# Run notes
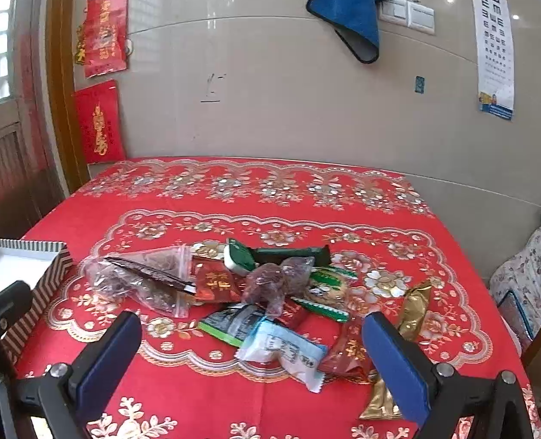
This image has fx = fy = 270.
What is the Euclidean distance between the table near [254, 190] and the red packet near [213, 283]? Approximately 28.9 cm
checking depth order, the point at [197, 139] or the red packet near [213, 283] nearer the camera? The red packet near [213, 283]
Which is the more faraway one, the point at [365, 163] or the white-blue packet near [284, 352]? The point at [365, 163]
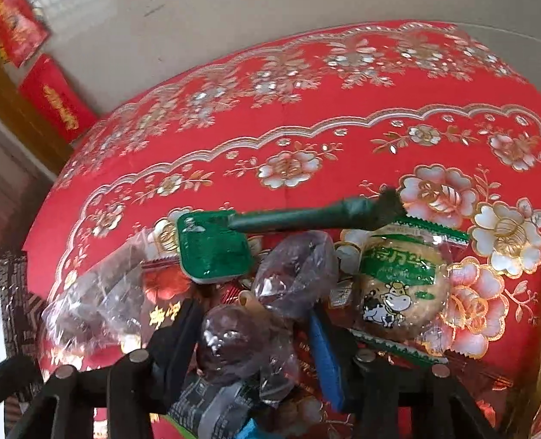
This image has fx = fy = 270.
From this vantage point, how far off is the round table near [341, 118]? Approximately 22.5 cm
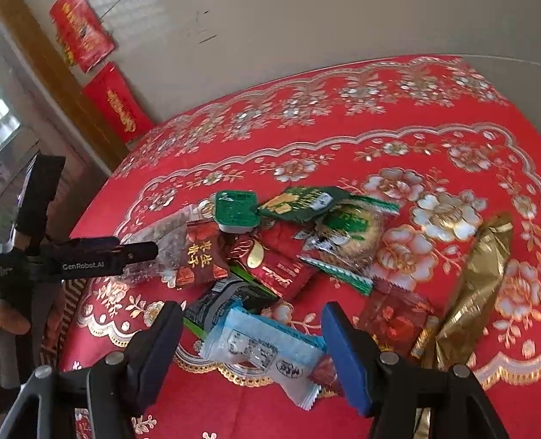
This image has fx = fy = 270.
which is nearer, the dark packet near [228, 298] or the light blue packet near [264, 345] The light blue packet
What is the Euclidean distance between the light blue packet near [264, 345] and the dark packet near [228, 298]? Approximately 5.4 cm
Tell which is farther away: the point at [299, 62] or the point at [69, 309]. The point at [299, 62]
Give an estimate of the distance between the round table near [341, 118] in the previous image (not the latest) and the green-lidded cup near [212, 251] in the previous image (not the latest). Approximately 16.6 cm
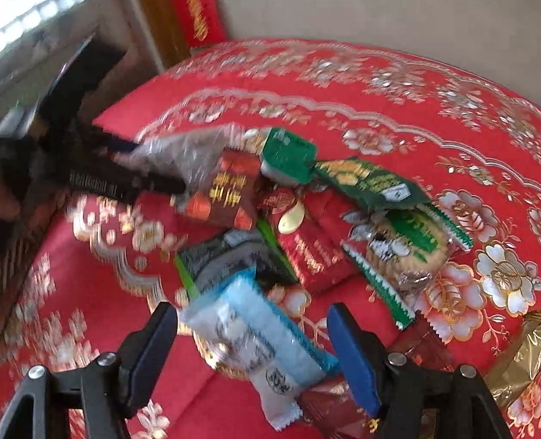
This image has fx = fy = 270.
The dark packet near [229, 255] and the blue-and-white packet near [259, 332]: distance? Approximately 5.5 cm
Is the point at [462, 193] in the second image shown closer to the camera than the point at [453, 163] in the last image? Yes
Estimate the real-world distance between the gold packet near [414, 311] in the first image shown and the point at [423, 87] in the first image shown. Approximately 62.4 cm
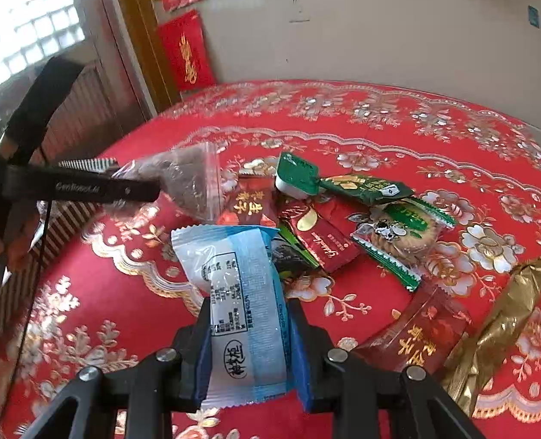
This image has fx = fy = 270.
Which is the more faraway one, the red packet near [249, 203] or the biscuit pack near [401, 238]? The red packet
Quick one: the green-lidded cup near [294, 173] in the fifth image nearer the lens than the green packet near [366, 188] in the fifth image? No
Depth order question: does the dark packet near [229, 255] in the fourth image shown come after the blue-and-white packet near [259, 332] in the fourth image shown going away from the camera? Yes
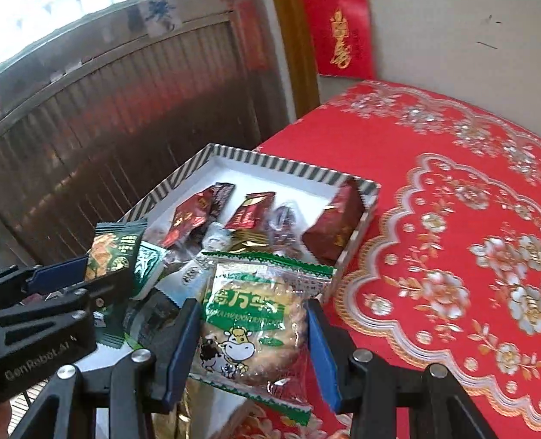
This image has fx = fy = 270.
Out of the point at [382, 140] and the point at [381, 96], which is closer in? The point at [382, 140]
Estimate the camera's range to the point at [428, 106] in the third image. Approximately 29.4 cm
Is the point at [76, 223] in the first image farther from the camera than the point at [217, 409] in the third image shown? Yes
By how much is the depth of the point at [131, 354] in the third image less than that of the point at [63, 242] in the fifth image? 18.9 cm
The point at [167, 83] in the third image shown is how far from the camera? Approximately 60.4 cm
